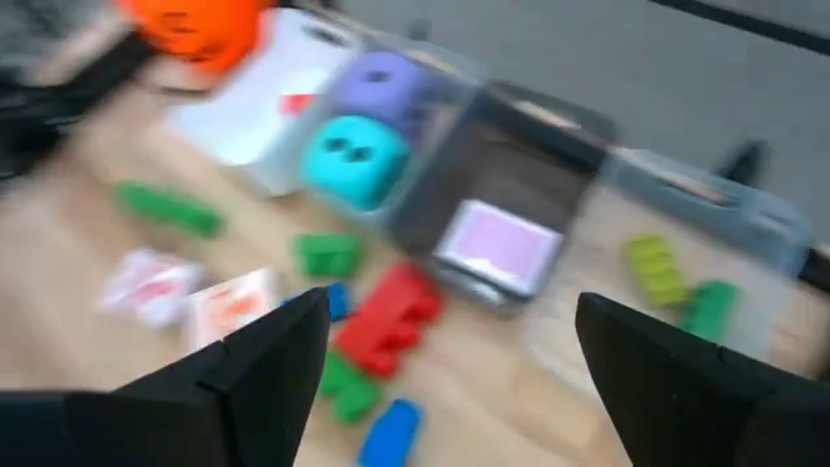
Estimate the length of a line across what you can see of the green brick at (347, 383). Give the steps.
True span ≈ 3.6 cm
Edge pixels: (332, 403), (358, 370)
Apparent span = sqrt((358 - 332)^2 + (403 - 370)^2) = 42 px
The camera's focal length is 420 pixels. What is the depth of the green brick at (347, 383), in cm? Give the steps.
Distance = focal length * true span / apparent span = 420 * 3.6 / 42 = 36.0 cm
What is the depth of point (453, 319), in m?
0.395
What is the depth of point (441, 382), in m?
0.374
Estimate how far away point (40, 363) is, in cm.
44.3
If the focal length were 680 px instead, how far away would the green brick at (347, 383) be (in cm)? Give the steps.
Distance = focal length * true span / apparent span = 680 * 3.6 / 42 = 58.3 cm
